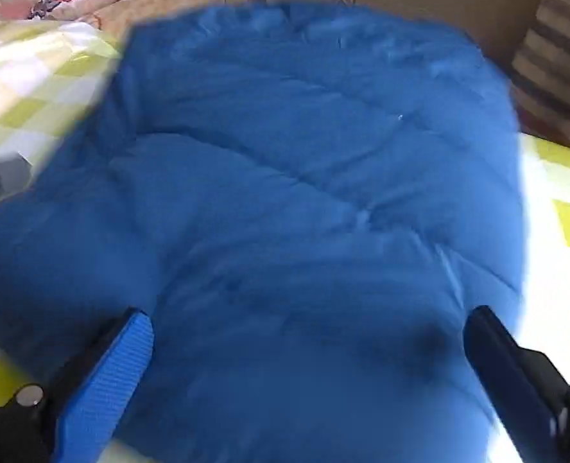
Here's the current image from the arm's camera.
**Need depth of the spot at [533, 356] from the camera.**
0.079 m.

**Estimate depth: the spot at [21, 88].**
0.375 m.

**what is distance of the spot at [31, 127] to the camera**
0.321 m.

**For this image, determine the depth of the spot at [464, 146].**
0.140 m.

